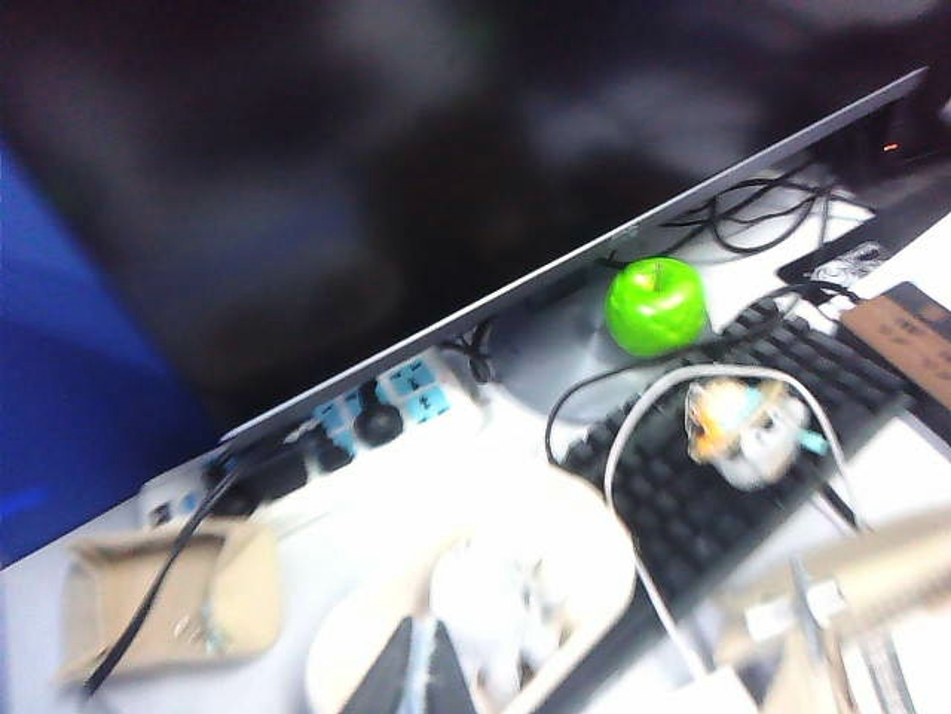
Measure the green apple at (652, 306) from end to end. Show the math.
Actual size ≈ 7.6 cm
Edges: (607, 318), (702, 294)
Size in pixels = √((702 − 607)² + (318 − 294)²) = 98 px
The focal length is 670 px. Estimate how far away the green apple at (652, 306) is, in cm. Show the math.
Depth = focal length × actual size / size in pixels = 670 × 7.6 / 98 = 52.0 cm
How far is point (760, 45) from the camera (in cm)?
45.7
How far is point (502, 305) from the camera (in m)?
0.475
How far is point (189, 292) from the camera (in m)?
0.357
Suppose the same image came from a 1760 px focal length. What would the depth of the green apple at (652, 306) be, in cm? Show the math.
Depth = focal length × actual size / size in pixels = 1760 × 7.6 / 98 = 136.5 cm
